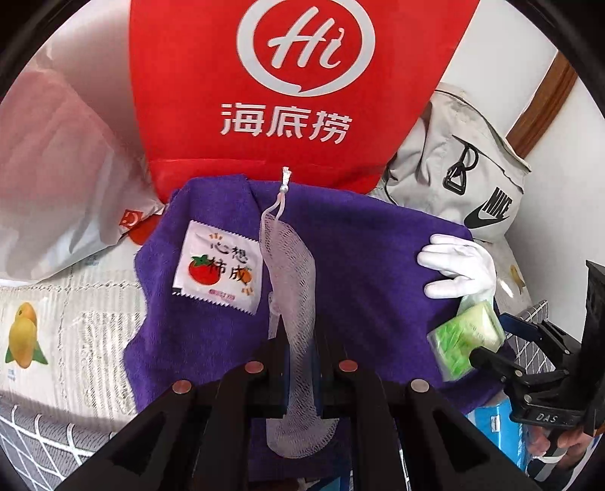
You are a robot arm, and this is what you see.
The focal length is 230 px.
The estimated depth of the spot at (267,391) from the camera is 7 cm.
Comparing the spot at (459,374) with the spot at (403,172), the object at greater depth is the spot at (403,172).
The spot at (267,391) and the spot at (317,286) sit about 12 cm from each other.
From where the picture was taken, the spot at (386,101) is about 14 cm away.
As far as I can tell, the spot at (317,286) is 19 cm from the camera.
Of the spot at (427,101) and the spot at (439,365), the shallower in depth is the spot at (427,101).
The direct distance between the spot at (439,365) and the spot at (403,172) works out to 21 cm.
